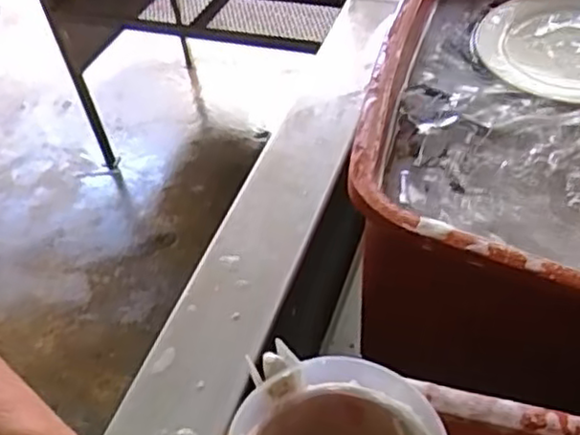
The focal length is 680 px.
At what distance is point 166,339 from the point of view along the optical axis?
2.145 feet

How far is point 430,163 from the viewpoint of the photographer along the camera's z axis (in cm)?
68.0

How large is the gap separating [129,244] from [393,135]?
3.993ft

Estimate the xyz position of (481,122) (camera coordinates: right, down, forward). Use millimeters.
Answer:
(203, -99, 714)

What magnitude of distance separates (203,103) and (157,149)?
1.057ft

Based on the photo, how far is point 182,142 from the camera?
2.008 metres

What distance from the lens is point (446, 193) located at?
64.5 centimetres

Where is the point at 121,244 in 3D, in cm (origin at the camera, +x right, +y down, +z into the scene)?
(-43.6, 7.4, 181.5)

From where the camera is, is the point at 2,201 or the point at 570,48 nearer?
the point at 570,48

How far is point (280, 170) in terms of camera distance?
32.21 inches

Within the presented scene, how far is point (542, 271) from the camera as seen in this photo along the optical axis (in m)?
0.524

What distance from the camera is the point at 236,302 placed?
675 mm

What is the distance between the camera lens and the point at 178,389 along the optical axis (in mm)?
613

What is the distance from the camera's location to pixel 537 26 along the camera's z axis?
808mm

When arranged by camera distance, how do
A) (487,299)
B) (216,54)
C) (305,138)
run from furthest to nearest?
(216,54) > (305,138) > (487,299)

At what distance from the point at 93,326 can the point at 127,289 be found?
120mm

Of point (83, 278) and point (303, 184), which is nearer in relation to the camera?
point (303, 184)

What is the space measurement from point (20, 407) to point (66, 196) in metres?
1.660

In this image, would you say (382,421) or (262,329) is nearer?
(382,421)

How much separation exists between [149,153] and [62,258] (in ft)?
1.334

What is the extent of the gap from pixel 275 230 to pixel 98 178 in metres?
1.360

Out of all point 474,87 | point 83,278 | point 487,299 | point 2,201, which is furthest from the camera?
point 2,201

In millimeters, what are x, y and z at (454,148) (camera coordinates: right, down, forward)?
(167, -69, 688)
